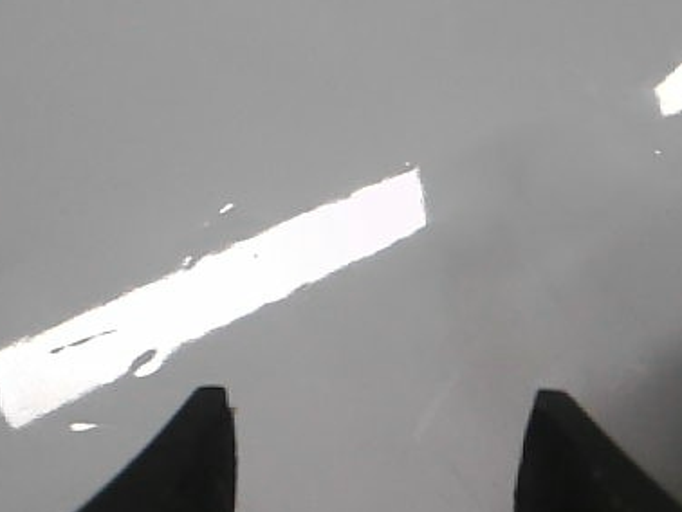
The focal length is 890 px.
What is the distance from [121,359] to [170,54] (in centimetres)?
11.0

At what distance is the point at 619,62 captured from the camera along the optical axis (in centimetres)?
34.4

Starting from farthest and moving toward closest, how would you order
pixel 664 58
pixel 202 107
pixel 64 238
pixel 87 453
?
pixel 664 58 → pixel 202 107 → pixel 64 238 → pixel 87 453

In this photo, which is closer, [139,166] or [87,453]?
[87,453]

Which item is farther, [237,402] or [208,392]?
[237,402]

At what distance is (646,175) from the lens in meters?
0.32

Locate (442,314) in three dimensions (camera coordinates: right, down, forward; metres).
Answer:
(0.031, 0.018, 0.274)

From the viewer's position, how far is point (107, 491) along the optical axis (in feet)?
0.29

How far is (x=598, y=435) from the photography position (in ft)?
0.33

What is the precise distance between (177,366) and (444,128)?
126 millimetres

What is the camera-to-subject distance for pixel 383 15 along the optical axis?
33.2 centimetres

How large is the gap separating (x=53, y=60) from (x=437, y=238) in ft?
0.45

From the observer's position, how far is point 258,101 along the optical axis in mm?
301

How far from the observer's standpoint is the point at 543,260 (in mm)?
291

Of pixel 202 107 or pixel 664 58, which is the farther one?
pixel 664 58

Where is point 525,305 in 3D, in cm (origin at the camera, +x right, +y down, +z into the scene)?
(5.9, 1.6, 28.1)

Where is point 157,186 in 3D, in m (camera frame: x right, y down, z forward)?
(-0.057, -0.022, 0.278)

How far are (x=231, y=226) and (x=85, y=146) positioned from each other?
5.2cm

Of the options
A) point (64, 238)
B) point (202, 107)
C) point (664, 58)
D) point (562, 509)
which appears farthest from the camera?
point (664, 58)

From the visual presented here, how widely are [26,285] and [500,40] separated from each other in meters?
0.19

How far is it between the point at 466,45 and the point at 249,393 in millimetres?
160

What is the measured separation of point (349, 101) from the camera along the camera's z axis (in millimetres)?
309

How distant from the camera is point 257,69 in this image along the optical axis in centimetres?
30.8
